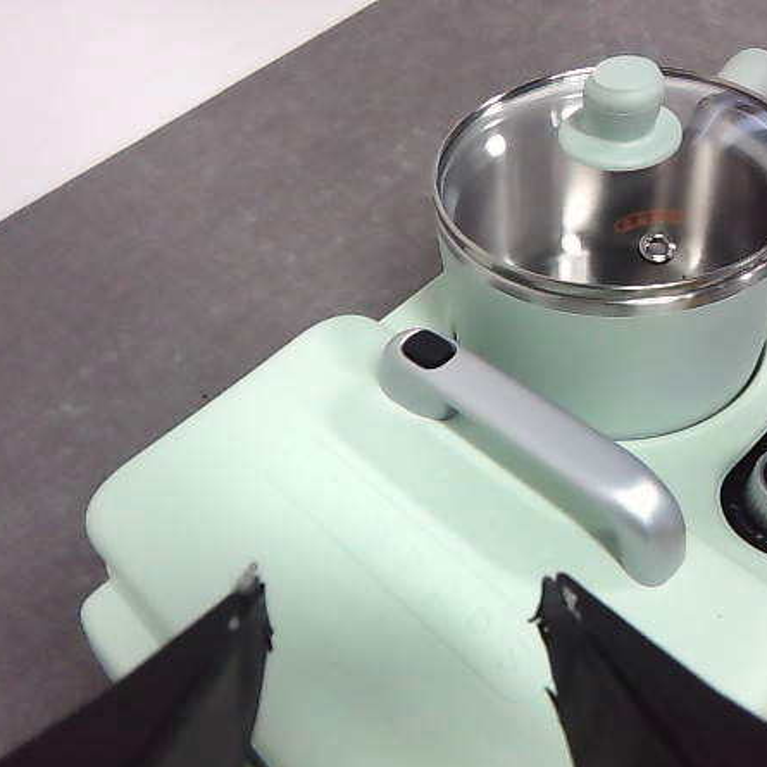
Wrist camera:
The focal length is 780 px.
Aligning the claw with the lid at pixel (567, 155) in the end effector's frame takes 69 mm right and 57 mm up.
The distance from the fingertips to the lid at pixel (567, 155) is 268 mm.
